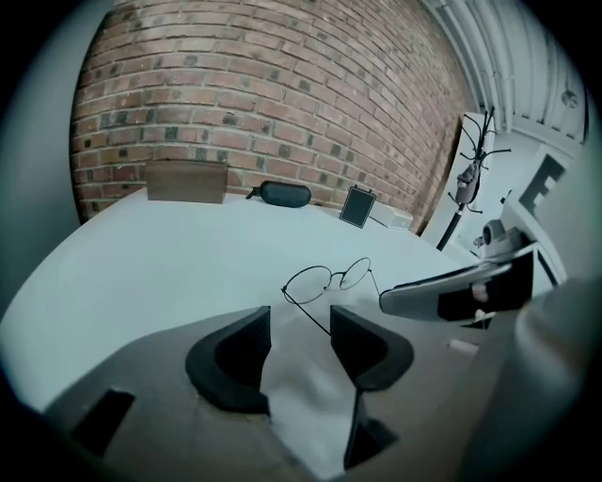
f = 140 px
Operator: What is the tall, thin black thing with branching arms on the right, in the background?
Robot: It looks like a coat rack.
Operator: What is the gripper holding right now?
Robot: Nothing, it's empty
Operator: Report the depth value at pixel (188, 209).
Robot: around 26.4 centimetres
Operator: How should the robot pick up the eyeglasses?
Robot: Grip them gently by the frame, without squeezing or touching the lenses.
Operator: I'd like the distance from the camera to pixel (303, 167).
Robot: around 48.0 centimetres
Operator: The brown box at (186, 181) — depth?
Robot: around 26.5 centimetres
